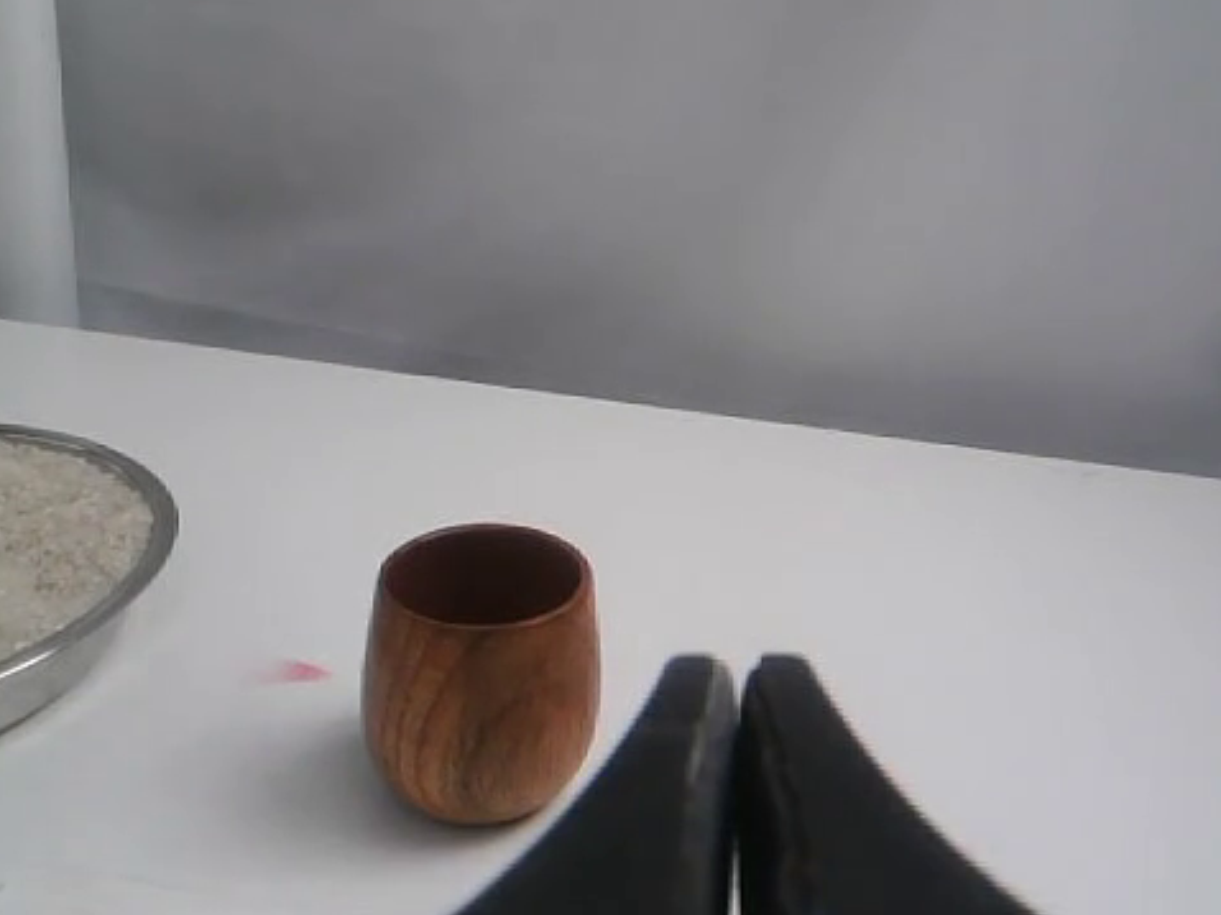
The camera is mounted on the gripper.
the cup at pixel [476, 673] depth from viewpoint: 362 millimeters
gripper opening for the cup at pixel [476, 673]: 71 millimeters
